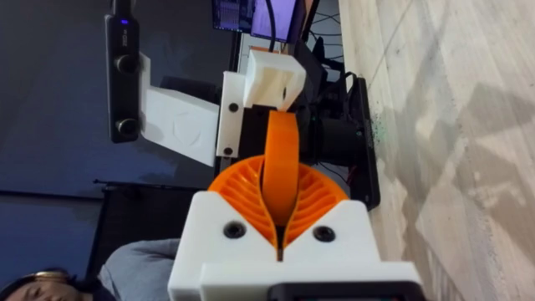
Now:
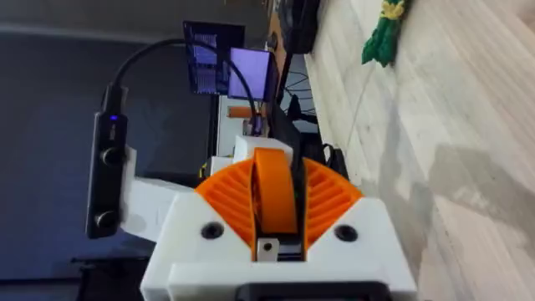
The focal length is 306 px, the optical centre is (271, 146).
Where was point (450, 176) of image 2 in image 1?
[482, 90]
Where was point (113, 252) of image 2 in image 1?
[132, 178]
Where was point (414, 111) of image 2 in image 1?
[453, 25]
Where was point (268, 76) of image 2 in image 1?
[295, 14]
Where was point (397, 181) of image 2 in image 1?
[421, 102]
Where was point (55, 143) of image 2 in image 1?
[78, 70]
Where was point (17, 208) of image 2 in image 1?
[44, 129]
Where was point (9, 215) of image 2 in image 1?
[37, 135]
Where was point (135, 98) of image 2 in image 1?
[156, 30]
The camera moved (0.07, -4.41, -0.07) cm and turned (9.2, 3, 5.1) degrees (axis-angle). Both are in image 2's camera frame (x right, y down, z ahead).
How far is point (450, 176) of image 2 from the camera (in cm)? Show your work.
In image 1: (482, 90)
Lens distortion: small
With the camera's turn undone = (482, 90) rotated by (-9.2, -3, -5.1) degrees = (452, 124)
Shift in y = 124 - 176 = -52 px
Pixels from centre = 124 - 146 = -22 px
Depth = (focal length * move down - pixels from centre * move ahead) / shift = (306 * (-4.41) - (-22) * (-0.07)) / (-52) = (-1349.46 - 1.54) / (-52) = -1351 / (-52) = 26.0 cm
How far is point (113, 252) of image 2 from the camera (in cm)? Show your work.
In image 1: (132, 178)
Lens distortion: small
With the camera's turn undone = (132, 178) rotated by (-9.2, -3, -5.1) degrees = (113, 244)
Shift in y = 244 - 252 = -8 px, too small to triangulate
Depth by eye ≈ 182.0 cm
